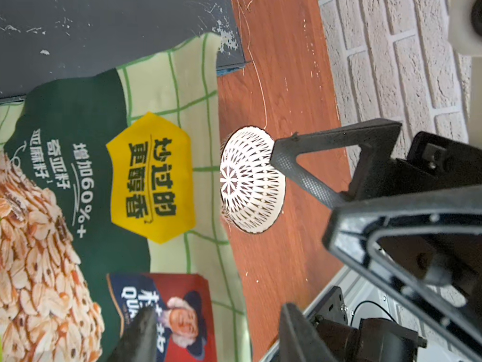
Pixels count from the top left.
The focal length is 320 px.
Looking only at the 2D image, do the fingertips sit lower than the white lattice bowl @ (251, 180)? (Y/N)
Y
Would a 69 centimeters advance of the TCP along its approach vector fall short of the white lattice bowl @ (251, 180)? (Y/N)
N
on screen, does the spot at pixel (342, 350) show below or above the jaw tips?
below
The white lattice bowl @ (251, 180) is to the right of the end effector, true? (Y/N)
Y
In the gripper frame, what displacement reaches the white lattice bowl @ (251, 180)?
3.9 centimeters to the right, 14.5 centimeters down, 27.7 centimeters forward
